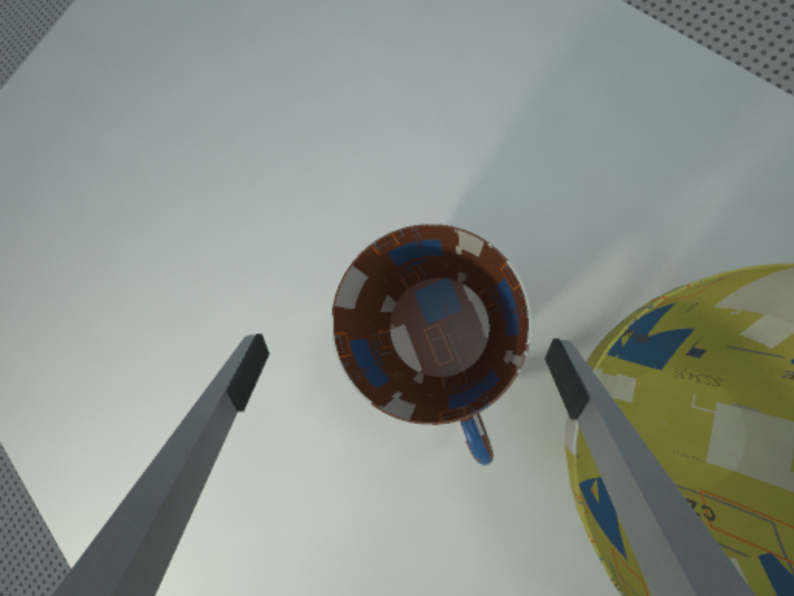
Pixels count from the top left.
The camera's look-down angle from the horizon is 77 degrees.
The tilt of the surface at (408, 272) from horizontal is 84 degrees.
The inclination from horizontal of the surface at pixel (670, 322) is 52 degrees.
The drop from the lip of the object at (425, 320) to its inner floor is 9.6 centimetres.
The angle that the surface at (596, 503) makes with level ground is 57 degrees.
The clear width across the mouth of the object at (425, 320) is 9.1 centimetres.
